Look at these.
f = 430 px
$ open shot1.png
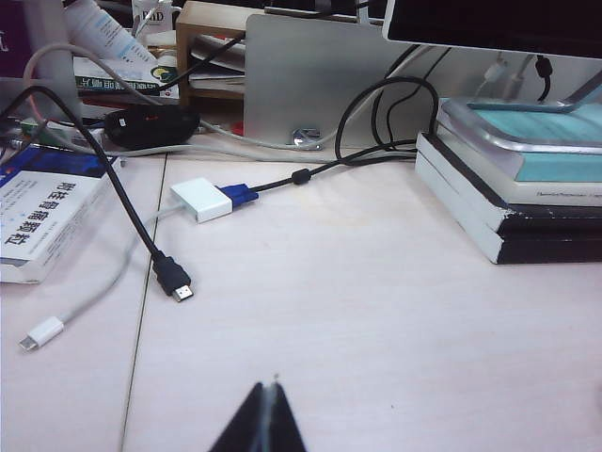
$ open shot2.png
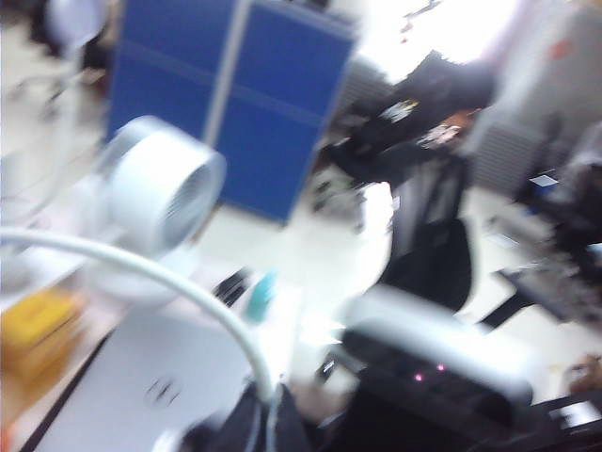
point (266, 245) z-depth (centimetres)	247
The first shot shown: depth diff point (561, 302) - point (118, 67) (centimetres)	-20
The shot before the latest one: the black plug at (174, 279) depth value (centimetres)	34
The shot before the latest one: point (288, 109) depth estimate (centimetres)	58
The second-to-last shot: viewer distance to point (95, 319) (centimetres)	31
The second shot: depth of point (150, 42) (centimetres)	228
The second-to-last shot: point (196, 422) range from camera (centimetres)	25
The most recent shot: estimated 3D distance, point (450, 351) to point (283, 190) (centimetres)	249
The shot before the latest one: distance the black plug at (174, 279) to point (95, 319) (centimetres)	6
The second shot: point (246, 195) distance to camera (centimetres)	265
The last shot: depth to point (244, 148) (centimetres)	251
